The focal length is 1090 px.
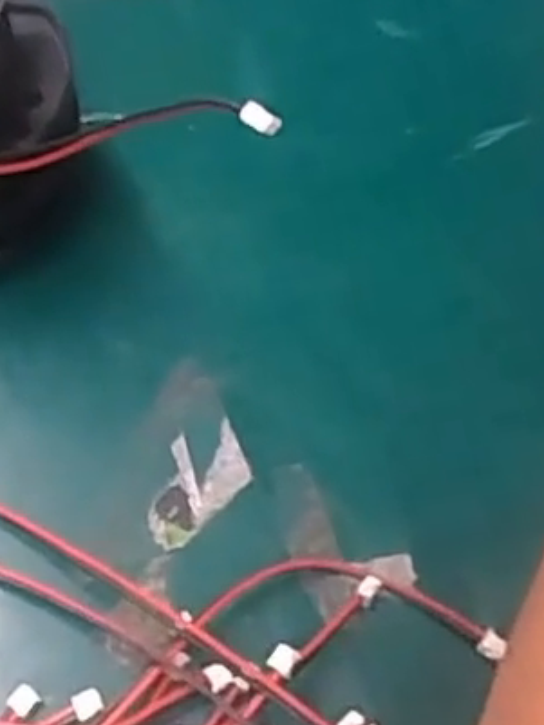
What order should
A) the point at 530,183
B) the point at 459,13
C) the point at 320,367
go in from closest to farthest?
the point at 320,367
the point at 530,183
the point at 459,13

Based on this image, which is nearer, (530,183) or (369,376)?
(369,376)

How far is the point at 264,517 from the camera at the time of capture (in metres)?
0.228

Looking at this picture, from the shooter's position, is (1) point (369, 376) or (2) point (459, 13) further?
(2) point (459, 13)

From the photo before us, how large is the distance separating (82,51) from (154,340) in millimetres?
92

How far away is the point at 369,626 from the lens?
216 millimetres

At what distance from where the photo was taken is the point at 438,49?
29.4cm

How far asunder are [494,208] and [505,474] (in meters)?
0.069

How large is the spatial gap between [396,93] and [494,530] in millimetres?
118

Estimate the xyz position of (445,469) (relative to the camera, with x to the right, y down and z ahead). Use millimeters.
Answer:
(36, 22, 236)

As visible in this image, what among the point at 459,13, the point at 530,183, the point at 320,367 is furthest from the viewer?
the point at 459,13

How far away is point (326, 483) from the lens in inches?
9.13

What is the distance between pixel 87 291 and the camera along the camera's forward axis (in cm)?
25.0

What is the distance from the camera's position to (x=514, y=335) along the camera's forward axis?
25.0 centimetres

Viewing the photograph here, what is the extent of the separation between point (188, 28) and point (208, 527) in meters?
0.144

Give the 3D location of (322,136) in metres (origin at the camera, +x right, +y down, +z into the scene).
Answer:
(0.013, -0.057, 0.276)

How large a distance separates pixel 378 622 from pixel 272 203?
0.334 feet

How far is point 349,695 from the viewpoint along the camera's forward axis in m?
0.209

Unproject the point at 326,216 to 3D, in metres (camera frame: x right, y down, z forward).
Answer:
(0.013, -0.035, 0.263)

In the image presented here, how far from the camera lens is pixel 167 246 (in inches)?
10.16

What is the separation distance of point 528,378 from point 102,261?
0.100 metres

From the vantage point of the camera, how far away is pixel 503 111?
0.932 ft

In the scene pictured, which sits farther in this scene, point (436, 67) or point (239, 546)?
point (436, 67)
